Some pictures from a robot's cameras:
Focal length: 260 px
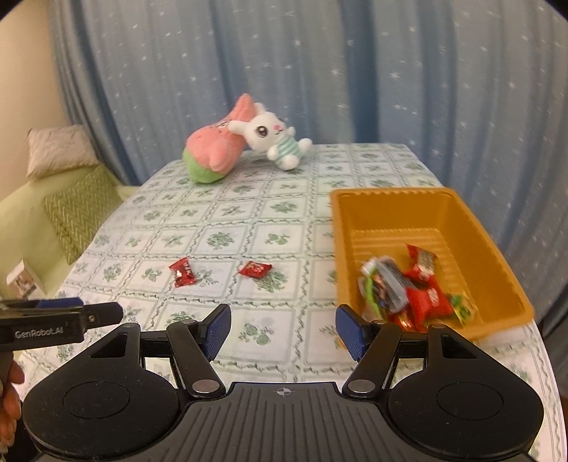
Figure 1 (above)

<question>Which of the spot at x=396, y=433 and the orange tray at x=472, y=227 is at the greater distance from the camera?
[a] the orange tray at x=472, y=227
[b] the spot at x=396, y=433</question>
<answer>[a] the orange tray at x=472, y=227</answer>
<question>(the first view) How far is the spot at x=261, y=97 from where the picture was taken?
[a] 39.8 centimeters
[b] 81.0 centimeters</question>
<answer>[b] 81.0 centimeters</answer>
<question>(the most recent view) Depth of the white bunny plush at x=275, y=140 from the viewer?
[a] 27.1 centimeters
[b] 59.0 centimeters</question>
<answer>[b] 59.0 centimeters</answer>
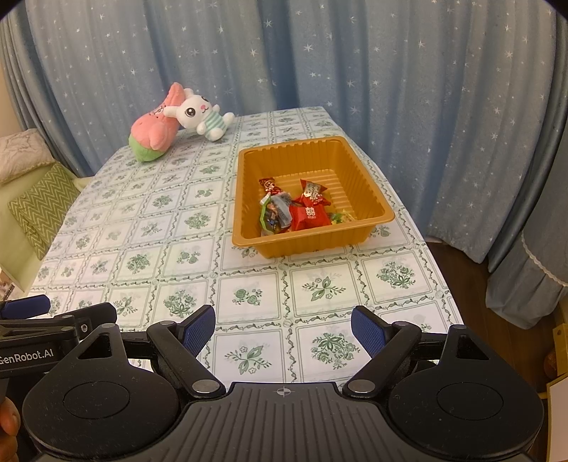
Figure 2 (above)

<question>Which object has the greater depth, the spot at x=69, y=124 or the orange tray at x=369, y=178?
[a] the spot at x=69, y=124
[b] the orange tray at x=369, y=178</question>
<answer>[a] the spot at x=69, y=124</answer>
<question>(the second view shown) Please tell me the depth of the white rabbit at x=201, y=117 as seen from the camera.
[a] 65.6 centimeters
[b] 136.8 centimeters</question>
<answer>[a] 65.6 centimeters</answer>
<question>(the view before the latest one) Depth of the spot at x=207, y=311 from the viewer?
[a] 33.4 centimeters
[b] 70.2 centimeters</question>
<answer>[a] 33.4 centimeters</answer>
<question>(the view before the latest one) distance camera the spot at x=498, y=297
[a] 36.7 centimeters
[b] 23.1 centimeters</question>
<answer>[b] 23.1 centimeters</answer>
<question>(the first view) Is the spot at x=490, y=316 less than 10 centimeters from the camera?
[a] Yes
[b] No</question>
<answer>[b] No</answer>
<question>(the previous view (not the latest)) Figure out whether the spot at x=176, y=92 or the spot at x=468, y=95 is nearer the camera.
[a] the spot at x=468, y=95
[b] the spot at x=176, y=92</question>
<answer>[a] the spot at x=468, y=95</answer>
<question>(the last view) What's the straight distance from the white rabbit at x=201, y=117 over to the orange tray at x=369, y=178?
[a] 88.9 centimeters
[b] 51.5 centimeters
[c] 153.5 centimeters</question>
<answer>[b] 51.5 centimeters</answer>
